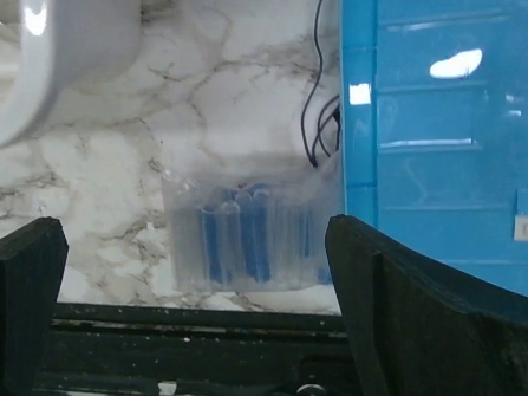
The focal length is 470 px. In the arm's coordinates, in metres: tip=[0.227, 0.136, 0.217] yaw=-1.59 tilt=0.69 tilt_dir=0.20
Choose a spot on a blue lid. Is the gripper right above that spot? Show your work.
Blue lid: pixel (467, 17)
Going straight down, the gripper lands at: (254, 138)
Offset right in the picture: about 0.129 m
Offset up in the picture: about 0.081 m
Picture right, in the arm's axes = (cos(yaw), sin(yaw)) = (cos(-1.59), sin(-1.59)) = (-0.019, -1.000)
Picture up, in the arm's axes = (-sin(yaw), cos(yaw)) = (1.000, -0.019)
Move = offset right * picture right + offset up * picture up = 0.129 * (-0.019, -1.000) + 0.081 * (1.000, -0.019) = (0.079, -0.131) m
New position = tip + move = (0.227, 0.136) + (0.079, -0.131) = (0.306, 0.005) m
Distance to move = sqrt(0.079^2 + (-0.131)^2) = 0.153 m
Lined up (within 0.02 m)? 0.153 >= 0.02, so no
